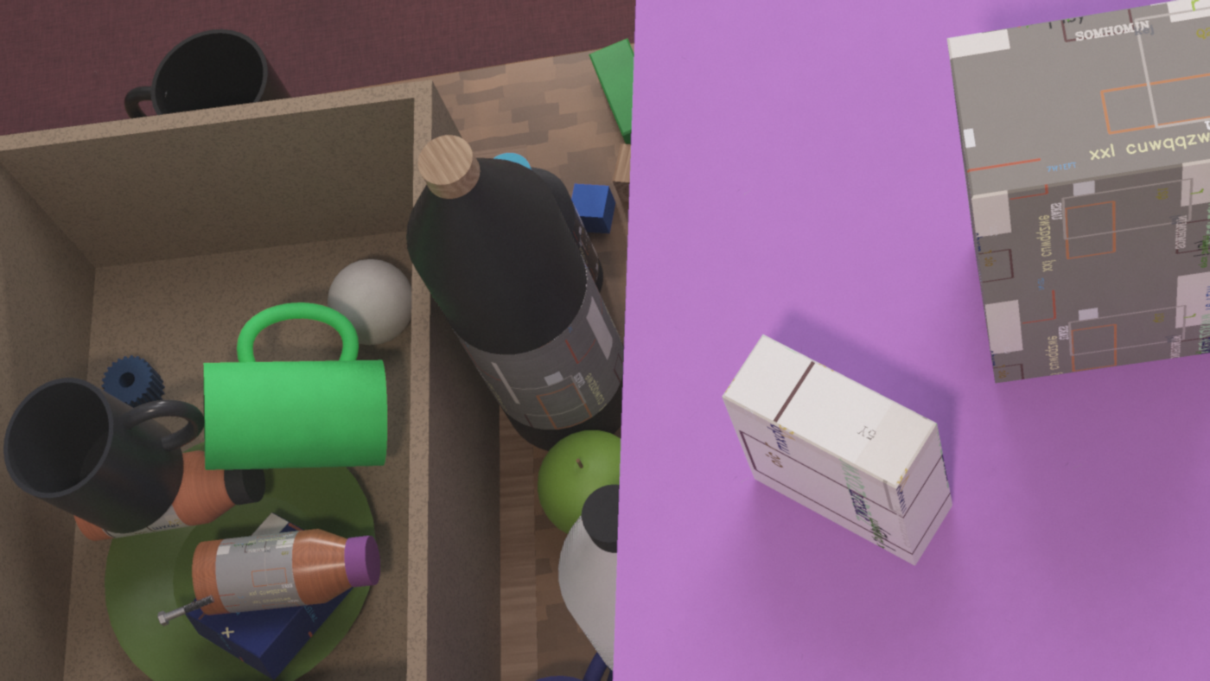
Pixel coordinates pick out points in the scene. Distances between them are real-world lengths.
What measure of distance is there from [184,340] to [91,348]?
6.8 cm

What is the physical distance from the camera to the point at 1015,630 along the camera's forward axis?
84.2 cm

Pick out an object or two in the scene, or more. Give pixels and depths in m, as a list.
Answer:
- block (595,206): 1.532 m
- mug (295,404): 1.401 m

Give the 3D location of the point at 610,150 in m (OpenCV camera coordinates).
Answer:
(0.004, -0.129, 1.576)

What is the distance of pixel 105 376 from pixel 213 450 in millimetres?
213

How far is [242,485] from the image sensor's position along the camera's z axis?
143.8 cm

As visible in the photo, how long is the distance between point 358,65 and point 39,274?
38.13 inches

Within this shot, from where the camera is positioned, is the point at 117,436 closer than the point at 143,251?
Yes

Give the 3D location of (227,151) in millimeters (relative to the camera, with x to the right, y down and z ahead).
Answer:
(-240, -120, 1475)

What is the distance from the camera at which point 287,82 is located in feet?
8.069

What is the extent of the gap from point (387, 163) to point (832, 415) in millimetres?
738

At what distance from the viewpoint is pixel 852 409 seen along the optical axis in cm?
80.2

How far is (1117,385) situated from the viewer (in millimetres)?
874

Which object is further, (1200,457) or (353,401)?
(353,401)

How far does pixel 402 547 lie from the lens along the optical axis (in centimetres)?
148.0

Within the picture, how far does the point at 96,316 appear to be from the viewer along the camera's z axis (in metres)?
1.600

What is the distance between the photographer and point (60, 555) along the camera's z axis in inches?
59.26

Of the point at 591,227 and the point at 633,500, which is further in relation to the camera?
the point at 591,227
